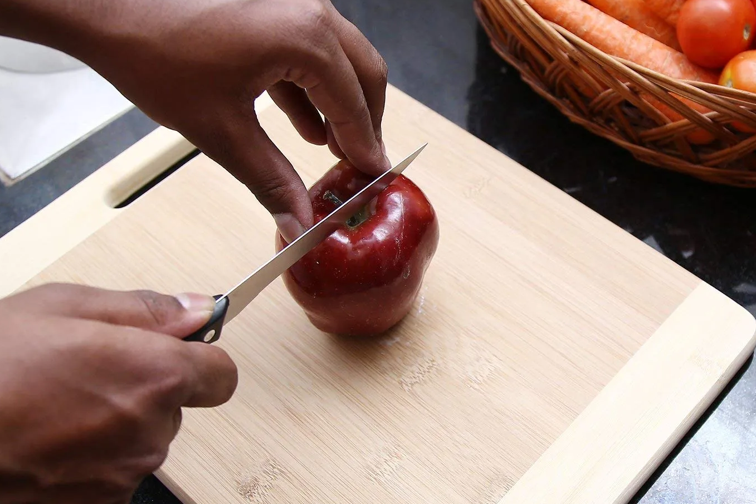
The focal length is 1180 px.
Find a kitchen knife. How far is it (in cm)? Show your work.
Location: (292, 255)
Edge pixels: (184, 340), (426, 145)
Size in pixels = √((426 - 184)² + (340 - 145)²) = 311 px
Real size ≈ 15.8 cm
Depth = focal length × real size / size in pixels = 1180 × 15.8 / 311 = 59.9 cm
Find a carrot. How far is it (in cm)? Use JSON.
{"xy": [594, 21], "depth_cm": 70.5}
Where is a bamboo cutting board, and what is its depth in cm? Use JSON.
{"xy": [424, 404], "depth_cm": 64.4}
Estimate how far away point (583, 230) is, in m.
0.694
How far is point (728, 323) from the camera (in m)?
0.657
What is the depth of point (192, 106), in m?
0.550
